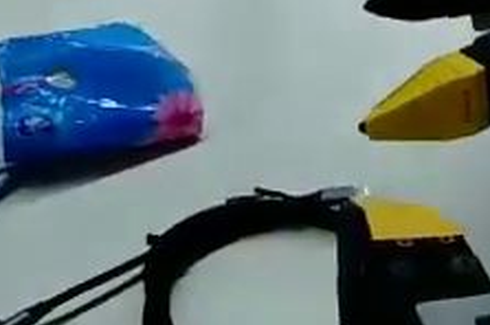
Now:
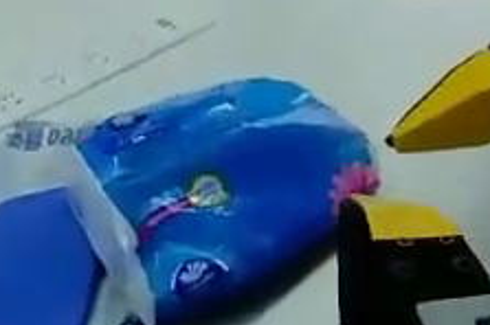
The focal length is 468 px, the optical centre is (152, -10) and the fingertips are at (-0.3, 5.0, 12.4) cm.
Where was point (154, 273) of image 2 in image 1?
[9, 120]
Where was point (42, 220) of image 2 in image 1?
out of view
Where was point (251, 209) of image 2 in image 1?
[90, 98]
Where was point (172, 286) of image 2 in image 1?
[17, 125]
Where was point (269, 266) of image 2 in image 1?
[98, 144]
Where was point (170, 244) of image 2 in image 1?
[22, 103]
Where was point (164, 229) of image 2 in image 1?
[23, 95]
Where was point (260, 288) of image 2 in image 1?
[91, 159]
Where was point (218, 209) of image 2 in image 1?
[66, 91]
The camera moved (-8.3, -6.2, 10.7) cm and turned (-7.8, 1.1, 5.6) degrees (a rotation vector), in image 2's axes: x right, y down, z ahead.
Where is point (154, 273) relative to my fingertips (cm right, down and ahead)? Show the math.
Match in image 1: (9, 120)
Lens distortion: too large to triangulate
Estimated depth ≈ 15.5 cm
Right of the camera ≈ 0.1 cm
Down from the camera ≈ 10.8 cm
Offset = (right, down, depth) − fingertips = (0.1, 10.8, 15.5) − (-0.3, 5.0, 12.4) = (0.4, 5.8, 3.1) cm
Between the fingers? no
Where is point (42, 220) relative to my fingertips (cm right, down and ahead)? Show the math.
Match in image 1: out of view, so can't triangulate
Estimated depth ≈ 22.2 cm
Right of the camera ≈ -5.8 cm
Down from the camera ≈ 12.2 cm
Offset = (right, down, depth) − fingertips = (-5.8, 12.2, 22.2) − (-0.3, 5.0, 12.4) = (-5.5, 7.2, 9.8) cm
Between the fingers? no
